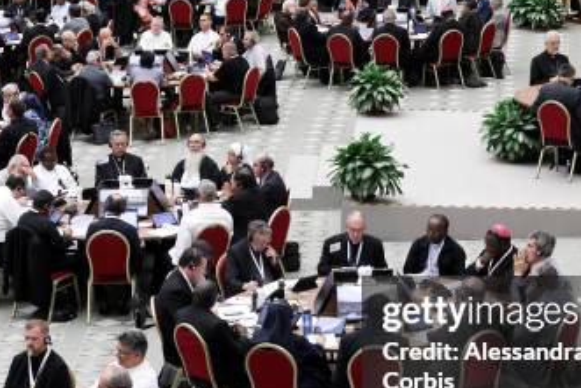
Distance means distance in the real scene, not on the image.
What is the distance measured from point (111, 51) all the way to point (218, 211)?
775 centimetres

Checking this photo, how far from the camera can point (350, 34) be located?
82.4 feet

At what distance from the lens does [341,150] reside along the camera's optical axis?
18845mm

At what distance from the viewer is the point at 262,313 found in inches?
541

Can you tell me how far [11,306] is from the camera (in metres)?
17.0

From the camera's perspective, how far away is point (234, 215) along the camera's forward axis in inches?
658

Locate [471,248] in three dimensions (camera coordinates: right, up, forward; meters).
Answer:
(1.72, -0.52, 18.33)

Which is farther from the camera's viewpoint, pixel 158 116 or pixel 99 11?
pixel 99 11

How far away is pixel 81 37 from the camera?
972 inches

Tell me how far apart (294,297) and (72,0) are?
13849 mm

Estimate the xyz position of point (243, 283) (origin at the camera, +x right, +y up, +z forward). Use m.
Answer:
(-0.37, -0.71, 15.13)

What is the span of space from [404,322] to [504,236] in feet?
4.15

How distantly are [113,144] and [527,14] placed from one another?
12472 millimetres

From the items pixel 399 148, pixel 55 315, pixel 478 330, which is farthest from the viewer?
pixel 399 148

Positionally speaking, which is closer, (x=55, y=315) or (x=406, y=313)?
(x=406, y=313)

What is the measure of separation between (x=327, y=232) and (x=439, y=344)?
545 cm

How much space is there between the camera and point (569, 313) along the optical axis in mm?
14384

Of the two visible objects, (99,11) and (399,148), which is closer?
(399,148)

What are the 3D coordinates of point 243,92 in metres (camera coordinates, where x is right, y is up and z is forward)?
(-0.57, 1.22, 23.02)

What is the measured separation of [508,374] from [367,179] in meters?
5.09

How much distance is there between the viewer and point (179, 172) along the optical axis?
1807 centimetres

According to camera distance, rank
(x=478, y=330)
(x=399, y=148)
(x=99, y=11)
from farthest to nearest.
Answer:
(x=99, y=11)
(x=399, y=148)
(x=478, y=330)

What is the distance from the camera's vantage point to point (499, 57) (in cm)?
2599
